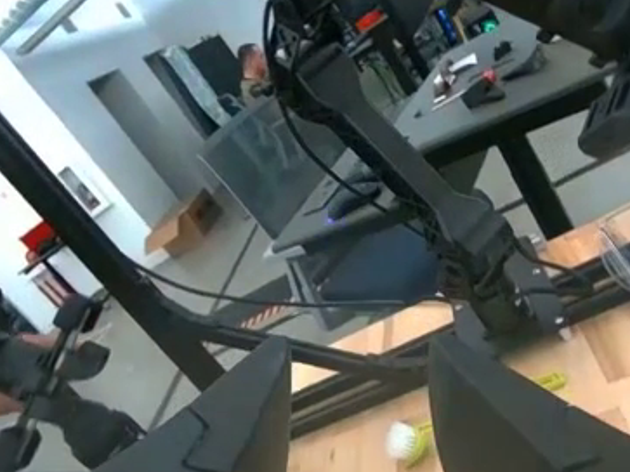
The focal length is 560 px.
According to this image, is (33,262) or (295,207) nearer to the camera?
(295,207)

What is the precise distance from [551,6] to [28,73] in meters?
5.97

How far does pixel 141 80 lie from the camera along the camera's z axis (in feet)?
19.79

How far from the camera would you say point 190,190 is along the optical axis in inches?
250.59

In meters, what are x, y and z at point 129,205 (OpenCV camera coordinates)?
(-1.916, -0.308, 5.794)

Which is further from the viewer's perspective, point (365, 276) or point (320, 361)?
point (365, 276)

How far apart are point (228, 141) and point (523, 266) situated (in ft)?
4.23

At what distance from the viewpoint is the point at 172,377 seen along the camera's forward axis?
3.47m

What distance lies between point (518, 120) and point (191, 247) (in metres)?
5.12

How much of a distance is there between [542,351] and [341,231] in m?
0.58

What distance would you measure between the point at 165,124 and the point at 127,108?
1.391ft

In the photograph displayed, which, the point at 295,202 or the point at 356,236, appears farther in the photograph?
the point at 295,202

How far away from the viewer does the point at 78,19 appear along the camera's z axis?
5811 mm

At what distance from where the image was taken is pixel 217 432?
0.07 m

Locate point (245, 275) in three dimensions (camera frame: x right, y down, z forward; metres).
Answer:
(-0.507, 0.289, 4.095)

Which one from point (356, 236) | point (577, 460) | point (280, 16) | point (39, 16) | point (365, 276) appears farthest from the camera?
point (39, 16)

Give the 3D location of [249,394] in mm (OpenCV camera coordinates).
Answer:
(-9, 22, 76)

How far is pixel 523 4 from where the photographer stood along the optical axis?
14.80 inches

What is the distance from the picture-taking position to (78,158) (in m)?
5.62

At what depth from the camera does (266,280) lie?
377.4 centimetres

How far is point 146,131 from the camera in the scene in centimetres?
610.8

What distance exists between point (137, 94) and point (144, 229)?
145.0 cm

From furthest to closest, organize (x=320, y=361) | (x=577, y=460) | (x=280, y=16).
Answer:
(x=320, y=361) > (x=280, y=16) > (x=577, y=460)
